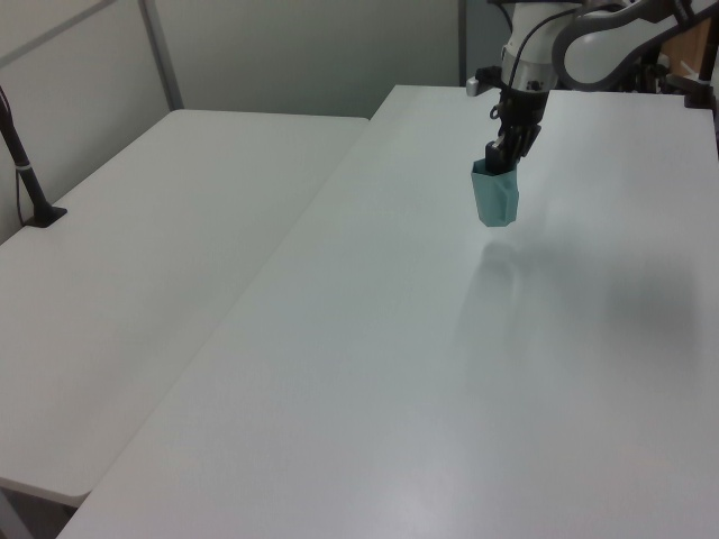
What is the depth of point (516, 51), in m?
1.03
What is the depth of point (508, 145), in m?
1.14
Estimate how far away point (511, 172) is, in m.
1.20
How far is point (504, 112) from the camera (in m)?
1.10
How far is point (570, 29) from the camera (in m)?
0.92
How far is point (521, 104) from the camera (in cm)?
108.0
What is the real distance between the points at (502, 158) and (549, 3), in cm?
25.7
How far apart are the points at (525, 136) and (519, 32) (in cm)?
19.1
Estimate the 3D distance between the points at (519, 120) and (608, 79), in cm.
19.3
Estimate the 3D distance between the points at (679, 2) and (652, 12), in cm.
3.2
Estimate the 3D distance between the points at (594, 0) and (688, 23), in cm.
15.3
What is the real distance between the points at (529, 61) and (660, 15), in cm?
20.7
